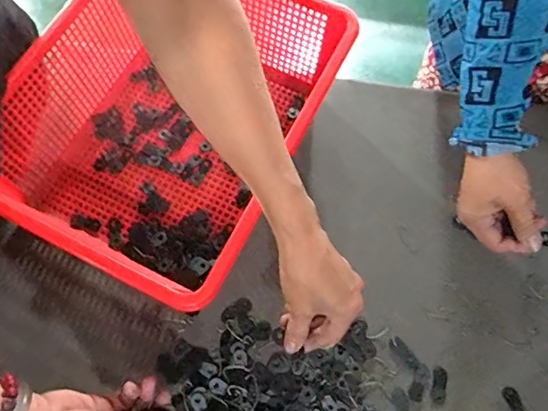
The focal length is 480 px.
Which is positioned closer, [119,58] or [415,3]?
[119,58]

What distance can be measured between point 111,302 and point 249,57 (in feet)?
1.14

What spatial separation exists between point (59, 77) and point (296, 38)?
0.32 meters

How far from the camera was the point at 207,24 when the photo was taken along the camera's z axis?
0.32 meters

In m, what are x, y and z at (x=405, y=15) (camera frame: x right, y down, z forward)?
(0.506, -0.730, 1.857)

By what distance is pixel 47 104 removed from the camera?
2.083ft

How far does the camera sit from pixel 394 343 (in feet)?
1.76

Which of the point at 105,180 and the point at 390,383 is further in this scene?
the point at 105,180

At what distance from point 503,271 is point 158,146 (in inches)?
17.82

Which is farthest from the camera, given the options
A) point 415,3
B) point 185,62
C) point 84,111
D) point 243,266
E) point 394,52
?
point 415,3

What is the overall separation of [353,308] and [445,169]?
29.8cm

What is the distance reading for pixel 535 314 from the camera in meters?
0.56

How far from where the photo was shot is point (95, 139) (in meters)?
0.61

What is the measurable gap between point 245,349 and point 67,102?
0.41 m

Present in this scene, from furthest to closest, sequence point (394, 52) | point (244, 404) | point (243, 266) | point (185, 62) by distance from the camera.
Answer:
point (394, 52)
point (243, 266)
point (244, 404)
point (185, 62)

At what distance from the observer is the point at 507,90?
430 millimetres

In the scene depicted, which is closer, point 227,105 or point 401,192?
point 227,105

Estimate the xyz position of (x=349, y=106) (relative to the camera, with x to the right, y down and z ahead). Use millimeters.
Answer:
(101, -133, 649)

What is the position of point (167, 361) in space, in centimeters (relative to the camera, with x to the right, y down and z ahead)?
(-11.8, 17.2, 51.7)

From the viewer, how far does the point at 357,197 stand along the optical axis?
61.0 centimetres

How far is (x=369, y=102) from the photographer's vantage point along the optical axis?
649 mm

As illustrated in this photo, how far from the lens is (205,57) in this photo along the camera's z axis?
0.32 meters

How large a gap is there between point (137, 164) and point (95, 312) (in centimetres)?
18.9
